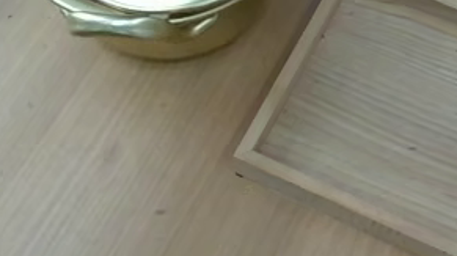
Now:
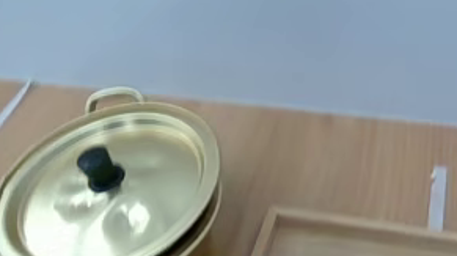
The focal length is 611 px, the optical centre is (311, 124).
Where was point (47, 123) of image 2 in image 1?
out of view
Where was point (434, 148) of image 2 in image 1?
out of view
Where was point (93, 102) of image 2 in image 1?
out of view
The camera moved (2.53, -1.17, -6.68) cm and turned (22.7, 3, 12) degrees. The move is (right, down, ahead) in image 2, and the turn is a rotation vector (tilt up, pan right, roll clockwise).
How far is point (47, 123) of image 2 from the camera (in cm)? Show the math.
Match in image 1: out of view, so can't triangulate
Depth ≈ 55.0 cm
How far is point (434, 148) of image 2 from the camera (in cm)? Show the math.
Match in image 1: out of view, so can't triangulate
Depth ≈ 50.6 cm
